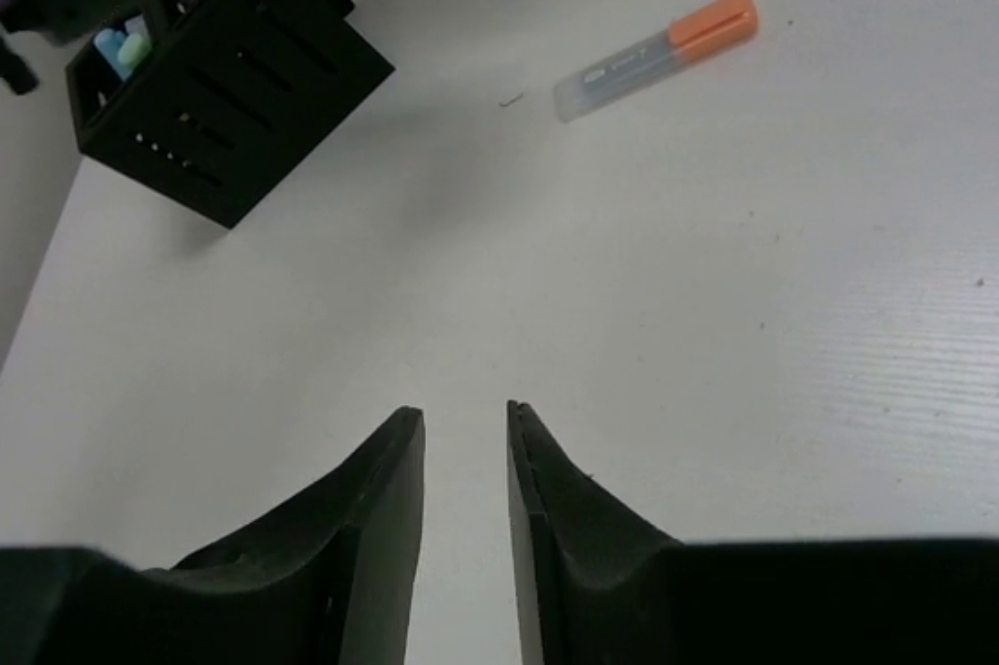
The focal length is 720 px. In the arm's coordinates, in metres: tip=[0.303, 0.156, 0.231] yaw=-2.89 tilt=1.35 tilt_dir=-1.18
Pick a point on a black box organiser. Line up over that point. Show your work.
Black box organiser: pixel (256, 71)
Spot straight below the gripper: (730, 544)
Gap right in the picture ≈ -0.246 m
Gap up in the picture ≈ 0.321 m
Picture right, in the arm's axes = (cos(yaw), sin(yaw)) = (cos(-2.89), sin(-2.89)) = (-0.969, -0.249)
Picture up, in the arm's axes = (-sin(yaw), cos(yaw)) = (0.249, -0.969)
Move = gap right × picture right + gap up × picture up = -0.246 × (-0.969, -0.249) + 0.321 × (0.249, -0.969) = (0.318, -0.250) m
Target = tip + move = (0.303, 0.156) + (0.318, -0.250) = (0.621, -0.094) m
Distance to move = √(0.318² + (-0.250)²) = 0.405 m
Already lined up (within 0.02 m)? 0.405 ≥ 0.02, so no
